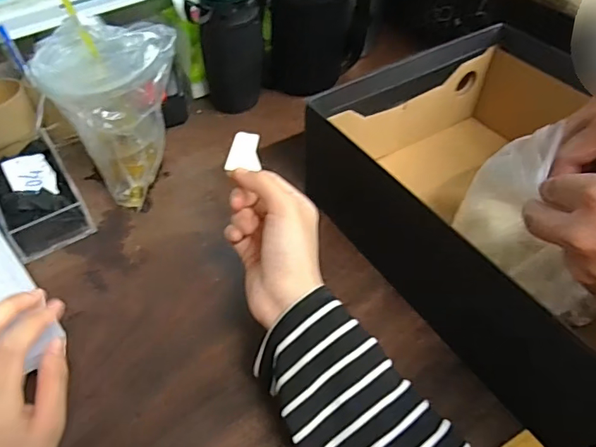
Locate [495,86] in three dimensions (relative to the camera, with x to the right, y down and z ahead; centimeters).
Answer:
(21.7, -15.3, 57.5)

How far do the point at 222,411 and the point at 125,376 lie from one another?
8.7 centimetres

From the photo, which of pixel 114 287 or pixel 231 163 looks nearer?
pixel 231 163

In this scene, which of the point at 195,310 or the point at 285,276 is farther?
the point at 195,310

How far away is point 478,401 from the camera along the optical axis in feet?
1.231

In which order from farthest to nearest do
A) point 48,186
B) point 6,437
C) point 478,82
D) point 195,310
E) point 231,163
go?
point 478,82
point 48,186
point 195,310
point 231,163
point 6,437

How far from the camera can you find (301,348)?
0.323 m

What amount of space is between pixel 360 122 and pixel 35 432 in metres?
0.391

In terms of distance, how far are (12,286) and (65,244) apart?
0.142 metres

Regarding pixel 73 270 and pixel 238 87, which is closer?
pixel 73 270

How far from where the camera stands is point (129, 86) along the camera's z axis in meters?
0.425

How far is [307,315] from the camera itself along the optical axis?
0.324m

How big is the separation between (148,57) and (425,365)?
34.9 centimetres

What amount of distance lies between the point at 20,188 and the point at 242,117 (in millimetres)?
273

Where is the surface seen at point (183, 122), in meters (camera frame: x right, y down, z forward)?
(-0.146, -0.126, 0.602)

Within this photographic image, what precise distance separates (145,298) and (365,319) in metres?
0.201

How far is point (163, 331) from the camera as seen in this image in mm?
415

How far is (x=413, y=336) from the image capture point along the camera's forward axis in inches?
16.39

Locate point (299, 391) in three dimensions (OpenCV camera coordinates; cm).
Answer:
(0.0, 11.3, 32.1)

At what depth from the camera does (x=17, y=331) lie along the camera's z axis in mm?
273

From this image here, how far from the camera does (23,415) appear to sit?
11.27 inches

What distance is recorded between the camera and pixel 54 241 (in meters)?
0.465

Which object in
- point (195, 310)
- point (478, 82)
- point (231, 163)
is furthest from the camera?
point (478, 82)
